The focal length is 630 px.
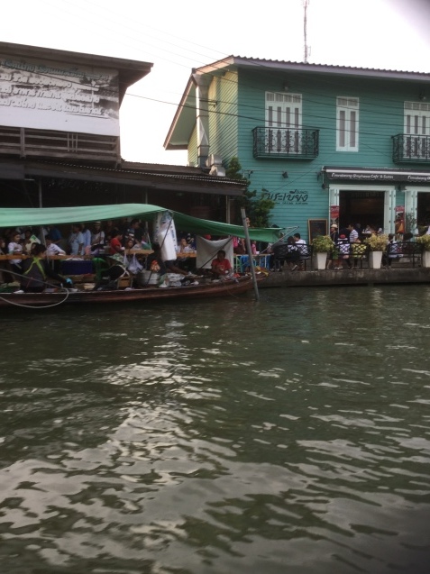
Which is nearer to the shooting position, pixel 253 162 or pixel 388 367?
pixel 388 367

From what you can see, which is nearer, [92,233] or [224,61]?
[92,233]

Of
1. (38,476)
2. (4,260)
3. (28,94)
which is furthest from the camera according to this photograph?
(28,94)

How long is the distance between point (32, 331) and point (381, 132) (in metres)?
17.2

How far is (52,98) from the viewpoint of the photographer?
58.2ft

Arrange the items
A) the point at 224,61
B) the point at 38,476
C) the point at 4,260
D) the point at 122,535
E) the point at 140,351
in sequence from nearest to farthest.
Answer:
the point at 122,535, the point at 38,476, the point at 140,351, the point at 4,260, the point at 224,61

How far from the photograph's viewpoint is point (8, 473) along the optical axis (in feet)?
15.6

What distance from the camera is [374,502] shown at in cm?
420

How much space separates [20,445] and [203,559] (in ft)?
7.88

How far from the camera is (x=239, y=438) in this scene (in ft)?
17.9

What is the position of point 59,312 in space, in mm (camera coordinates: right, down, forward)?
(-3287, 532, 13188)

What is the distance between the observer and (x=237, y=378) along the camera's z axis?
24.6ft

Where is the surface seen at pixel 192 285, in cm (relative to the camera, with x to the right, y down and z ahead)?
(-54, -4, 1501)

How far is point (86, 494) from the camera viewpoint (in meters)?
4.39

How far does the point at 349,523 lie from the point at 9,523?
2148mm

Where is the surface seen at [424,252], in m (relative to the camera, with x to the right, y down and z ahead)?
(6.60, -1.08, 19.75)

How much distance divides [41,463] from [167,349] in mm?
4555

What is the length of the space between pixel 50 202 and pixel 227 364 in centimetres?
1291

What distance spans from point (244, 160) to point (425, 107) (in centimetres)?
769

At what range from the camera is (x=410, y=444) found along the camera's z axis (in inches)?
207

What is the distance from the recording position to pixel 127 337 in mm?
10453

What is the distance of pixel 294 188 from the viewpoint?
22.8 m
